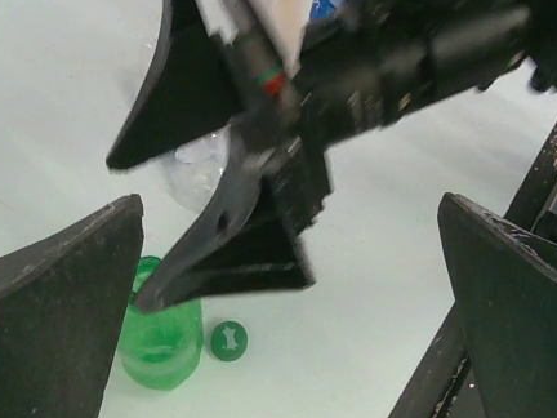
> Suppose a robot drags the green bottle at [159, 345] a little to the left. Relative to the image, is that away from the centre or toward the centre?
away from the centre
> If the gripper moved a little to the right in this view, would it get closer to the green cap at [228, 338]?
no
> Swinging the camera left or right: which one points it more away from the green bottle at [159, 345]?
right
